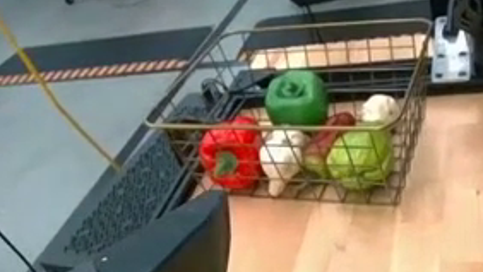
4 inches wide hole, the red pepper pass or not
=> Yes
Estimate how far from the lens the red pepper is. Measure in inches.
=> 25.0 inches
